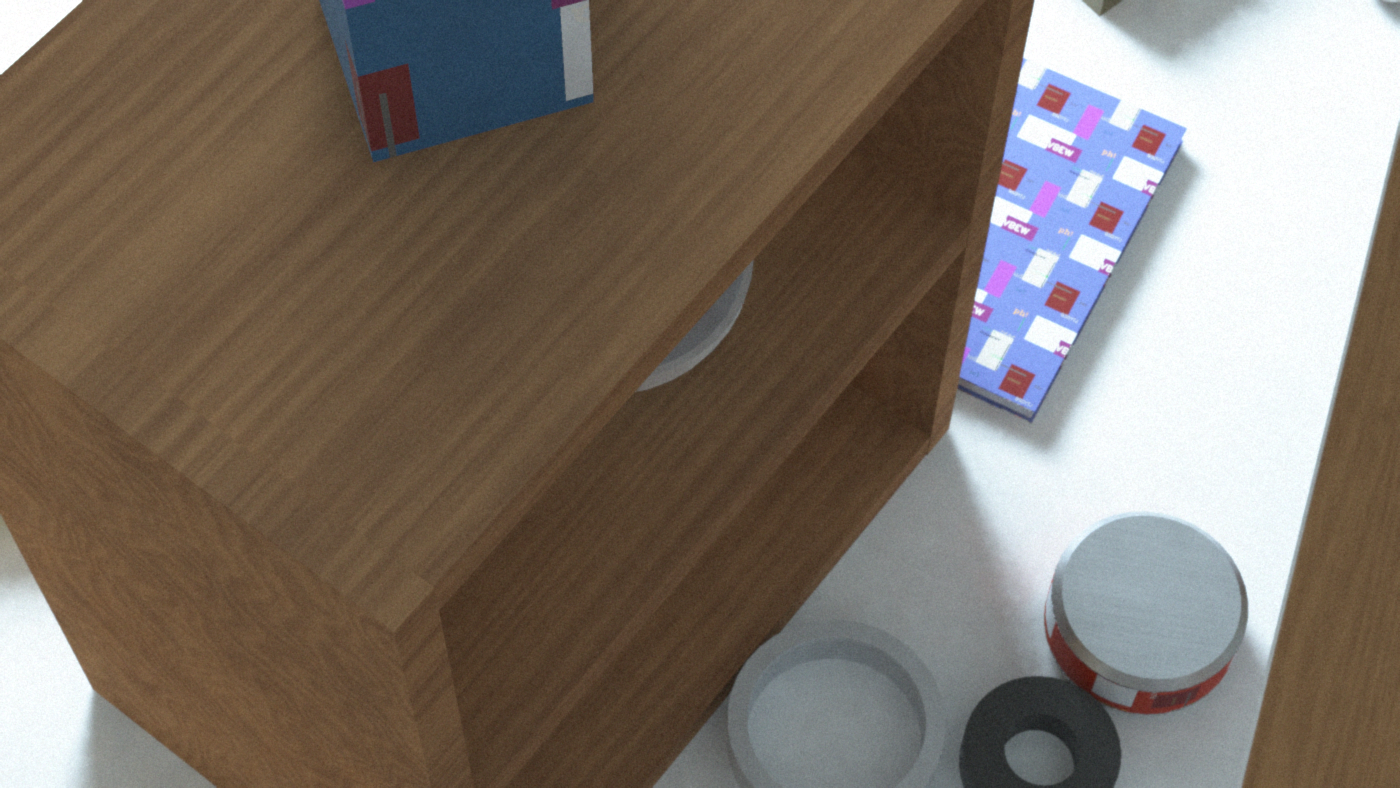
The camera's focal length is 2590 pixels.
**Question:** i need the depth for pixel (1197,595)
Answer in centimetres.
**Answer:** 111.4 cm

**Question:** Could you estimate how much farther pixel (1290,609) is from the camera than pixel (713,677) (centimetres)?
**Answer:** 86.4 cm

**Question:** Estimate the camera's range to the can seen at (1145,612). Answer in centimetres.
**Answer:** 111.0 cm

**Question:** Let me know the depth of pixel (647,645). Answer in centimetres.
**Answer:** 112.0 cm

**Question:** Relative to the camera, is pixel (1336,21) farther off than pixel (658,725)? Answer yes or no.
**Answer:** yes

**Question:** How far off is pixel (707,330) from whoever took this picture (centimetres)?
**Answer:** 96.9 cm

**Question:** If I drew a straight line from the can seen at (1145,612) to pixel (1290,609), how long would it be (centimetres)?
**Answer:** 90.8 cm

**Question:** Estimate, in the real 3D scene, the distance from pixel (658,725) to pixel (1197,595). Answer in centimetres.
**Answer:** 23.8 cm

